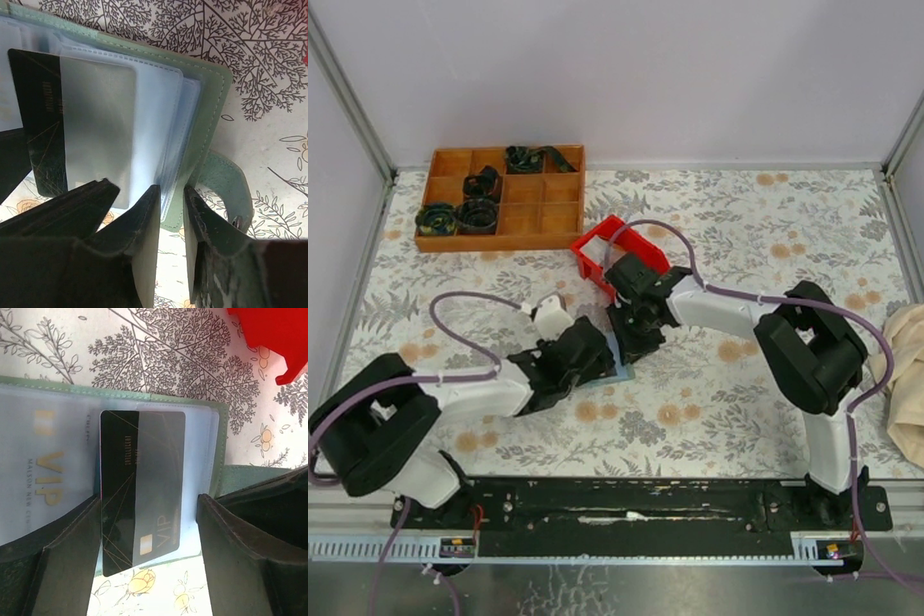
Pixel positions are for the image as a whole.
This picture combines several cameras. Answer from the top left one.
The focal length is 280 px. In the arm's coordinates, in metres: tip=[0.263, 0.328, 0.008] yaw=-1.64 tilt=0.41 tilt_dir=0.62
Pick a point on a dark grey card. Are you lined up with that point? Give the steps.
Dark grey card: at (43, 128)
Spot straight below the gripper: (172, 190)
Gap right in the picture ~ -0.062 m
Gap up in the picture ~ 0.034 m
Picture right, in the arm's axes = (cos(yaw), sin(yaw)) = (cos(-1.64), sin(-1.64)) = (-0.069, -0.998)
Picture up, in the arm's axes = (-sin(yaw), cos(yaw)) = (0.998, -0.069)
Move = gap right * picture right + gap up * picture up = -0.062 * (-0.069, -0.998) + 0.034 * (0.998, -0.069) = (0.038, 0.060) m
Goal = tip + move = (0.263, 0.328) + (0.038, 0.060) = (0.301, 0.388) m
Distance to move = sqrt(0.038**2 + 0.060**2) = 0.071 m
Lined up (within 0.02 m)? 0.071 >= 0.02, so no
